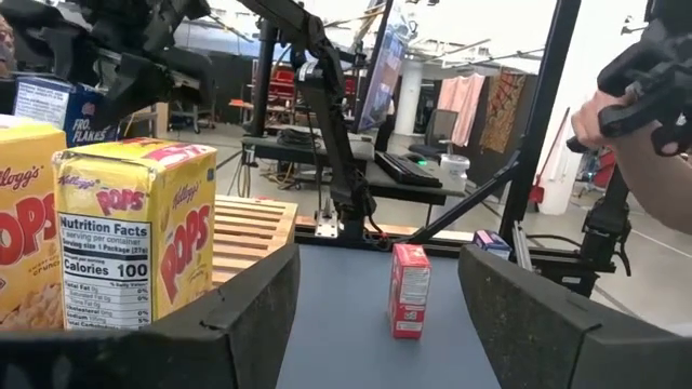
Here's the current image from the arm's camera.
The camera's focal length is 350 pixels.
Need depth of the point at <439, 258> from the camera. Maybe 30.9 inches.
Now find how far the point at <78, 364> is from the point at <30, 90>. Roughly 12.5 inches.
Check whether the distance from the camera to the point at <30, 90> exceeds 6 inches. yes
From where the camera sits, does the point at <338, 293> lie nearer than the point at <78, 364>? no
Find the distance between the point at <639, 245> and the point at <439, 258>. Just about 159.2 inches.
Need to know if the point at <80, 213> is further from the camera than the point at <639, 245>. no
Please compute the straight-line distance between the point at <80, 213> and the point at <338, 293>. About 19.7 inches, straight-line.
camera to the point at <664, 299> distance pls It's roughly 99.3 inches from the lens.
